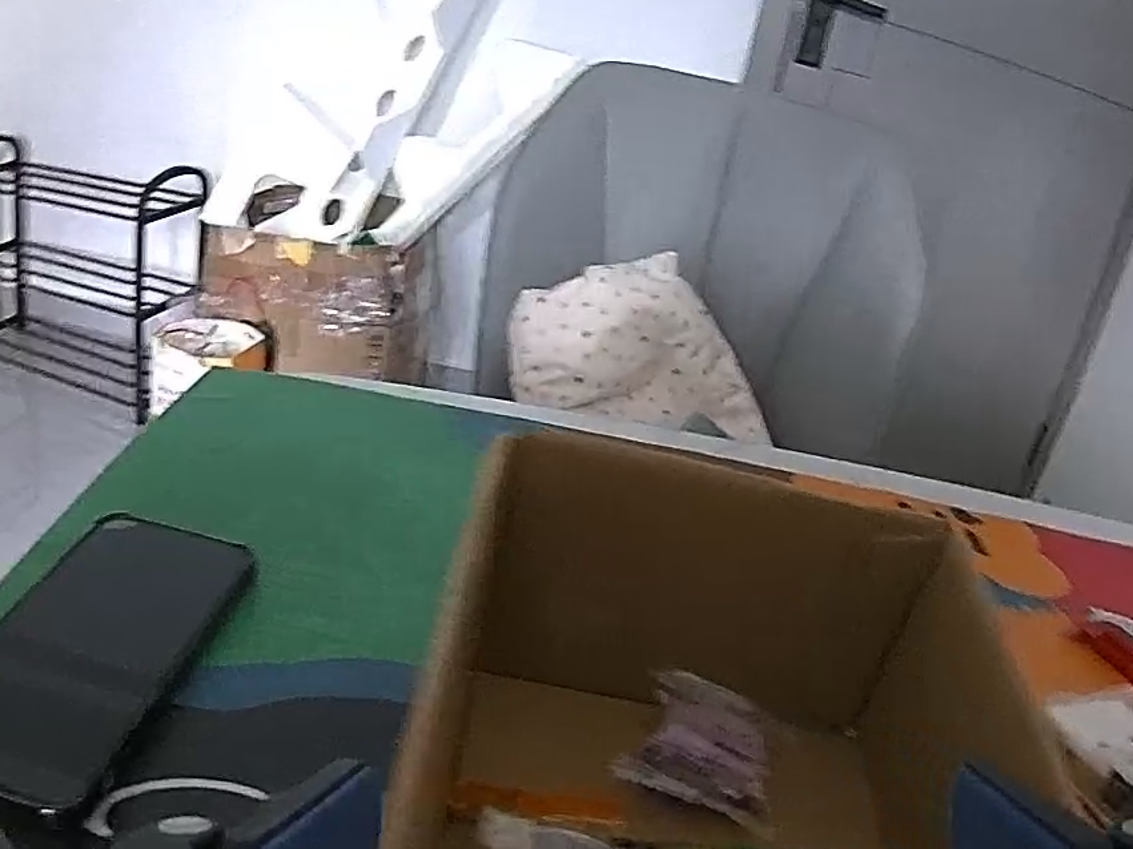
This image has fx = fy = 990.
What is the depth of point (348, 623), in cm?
36.5
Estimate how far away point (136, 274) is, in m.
1.601
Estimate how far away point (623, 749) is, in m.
0.329
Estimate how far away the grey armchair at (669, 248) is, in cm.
102.2
